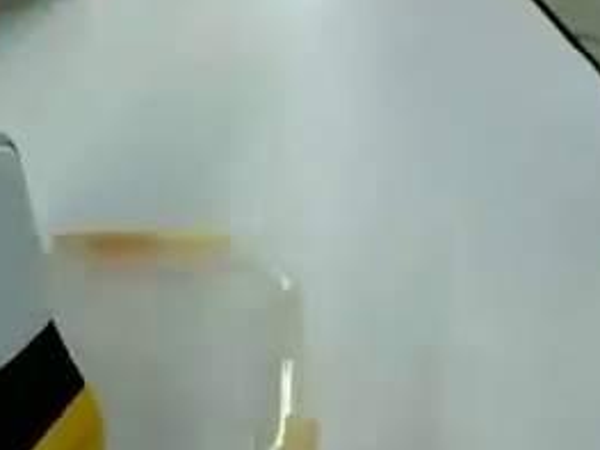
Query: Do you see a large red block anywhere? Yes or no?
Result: No.
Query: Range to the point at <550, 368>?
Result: About 20 centimetres.
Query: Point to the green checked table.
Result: This image doesn't seem to have a green checked table in it.
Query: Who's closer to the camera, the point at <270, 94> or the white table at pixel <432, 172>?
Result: The white table at pixel <432, 172>.
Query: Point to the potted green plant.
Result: I can't see the potted green plant here.
